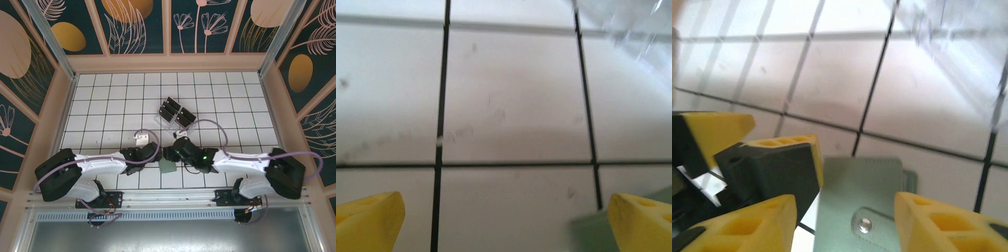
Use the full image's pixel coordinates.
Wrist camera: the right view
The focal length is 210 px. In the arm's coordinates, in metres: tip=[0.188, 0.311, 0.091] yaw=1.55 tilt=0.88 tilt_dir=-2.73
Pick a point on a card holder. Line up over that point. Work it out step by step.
Card holder: at (855, 184)
Where the gripper would land: (891, 199)
Gap right in the image ≈ -0.030 m
Gap up in the image ≈ 0.012 m
Image right, in the arm's axes = (cos(yaw), sin(yaw)) = (cos(1.55), sin(1.55)) = (0.021, 1.000)
Image up, in the arm's axes = (-sin(yaw), cos(yaw)) = (-1.000, 0.021)
Move = gap right · image right + gap up · image up = -0.030 · (0.021, 1.000) + 0.012 · (-1.000, 0.021) = (-0.013, -0.030) m
Target = tip + move = (0.188, 0.311) + (-0.013, -0.030) = (0.175, 0.281) m
Length of the move = √((-0.013)² + (-0.030)²) = 0.033 m
Lined up before the move (within 0.02 m)? 0.033 ≥ 0.02, so no
